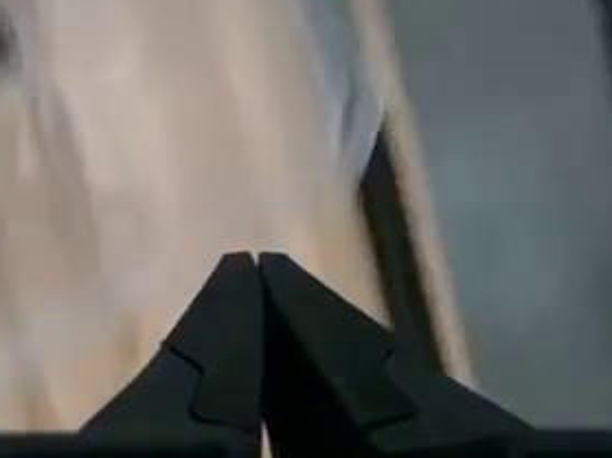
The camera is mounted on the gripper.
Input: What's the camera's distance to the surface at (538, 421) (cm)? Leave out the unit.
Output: 163.5
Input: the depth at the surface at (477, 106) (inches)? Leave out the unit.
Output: 58.9
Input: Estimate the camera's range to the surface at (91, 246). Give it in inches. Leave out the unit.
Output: 13.5
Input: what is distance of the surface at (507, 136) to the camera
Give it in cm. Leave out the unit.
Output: 153.7
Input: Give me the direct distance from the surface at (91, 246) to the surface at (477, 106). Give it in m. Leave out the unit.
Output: 1.261
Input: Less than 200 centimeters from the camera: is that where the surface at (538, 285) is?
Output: Yes.
